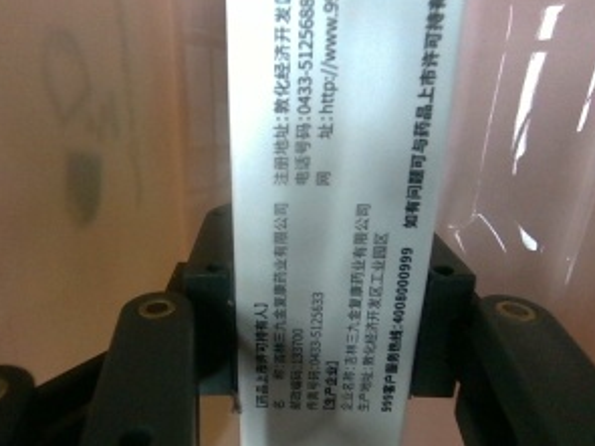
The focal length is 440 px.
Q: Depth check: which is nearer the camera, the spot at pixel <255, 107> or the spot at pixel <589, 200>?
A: the spot at pixel <255, 107>
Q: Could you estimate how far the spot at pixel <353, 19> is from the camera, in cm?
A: 5.8 centimeters
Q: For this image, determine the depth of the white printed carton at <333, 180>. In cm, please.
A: 6.7 centimeters
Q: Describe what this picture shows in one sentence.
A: A black robotic gripper holds a white medicine box printed with Chinese text, with a tan surface on the left and a shiny pinkish surface on the right.
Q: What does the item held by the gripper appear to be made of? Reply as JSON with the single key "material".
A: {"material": "cardboard"}
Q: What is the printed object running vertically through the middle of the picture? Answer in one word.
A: Box
